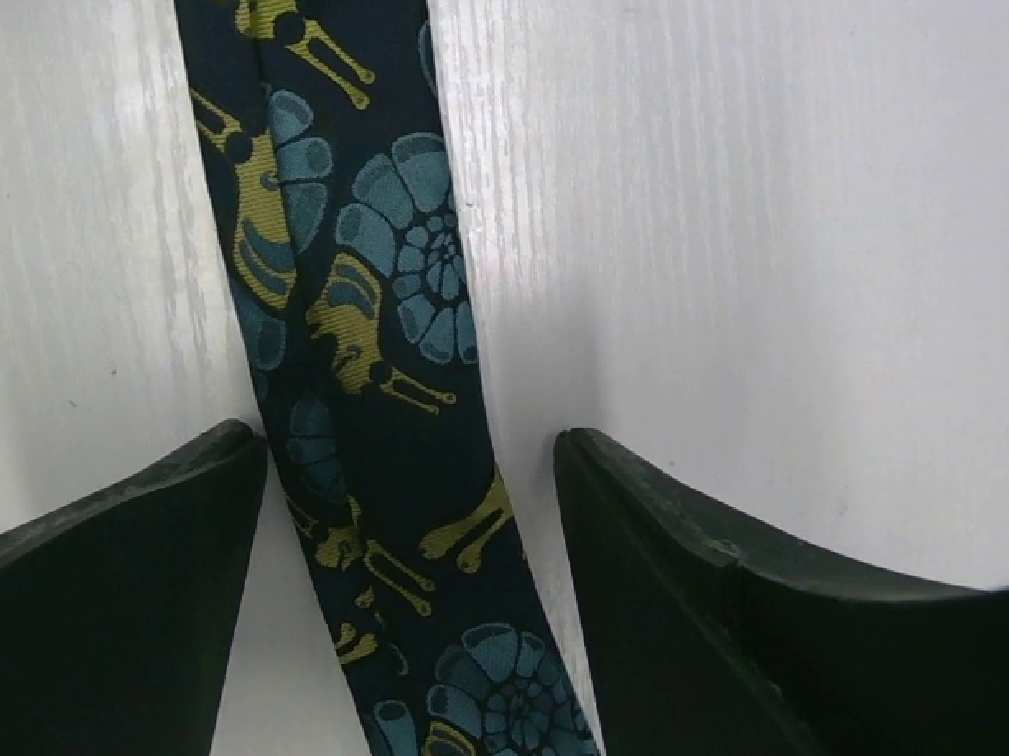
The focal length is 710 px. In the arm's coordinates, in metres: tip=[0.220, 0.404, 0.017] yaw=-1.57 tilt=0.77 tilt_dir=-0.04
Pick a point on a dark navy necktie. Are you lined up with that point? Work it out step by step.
Dark navy necktie: at (306, 38)
Where the gripper would land, going straight down: (408, 444)
Offset right in the picture ≈ -0.020 m
Offset up in the picture ≈ 0.080 m
Picture right, in the arm's axes = (cos(yaw), sin(yaw)) = (cos(-1.57), sin(-1.57)) = (0.001, -1.000)
Picture up, in the arm's axes = (-sin(yaw), cos(yaw)) = (1.000, 0.001)
Move = offset right × picture right + offset up × picture up = -0.020 × (0.001, -1.000) + 0.080 × (1.000, 0.001) = (0.080, 0.020) m
Goal = tip + move = (0.220, 0.404) + (0.080, 0.020) = (0.300, 0.424) m
Length of the move = √(0.080² + 0.020²) = 0.082 m
Lined up (within 0.02 m)? 0.082 ≥ 0.02, so no
